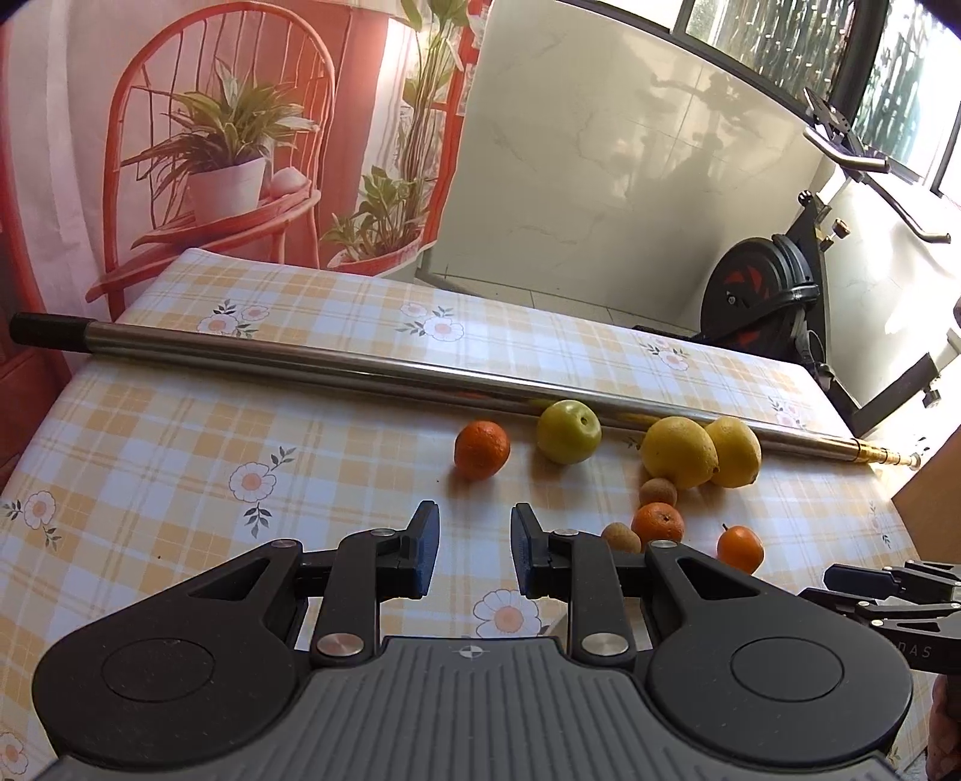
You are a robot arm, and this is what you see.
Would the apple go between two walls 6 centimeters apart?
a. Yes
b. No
a. Yes
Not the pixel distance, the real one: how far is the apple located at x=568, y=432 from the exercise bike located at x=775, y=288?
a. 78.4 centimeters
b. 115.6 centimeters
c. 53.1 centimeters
b. 115.6 centimeters
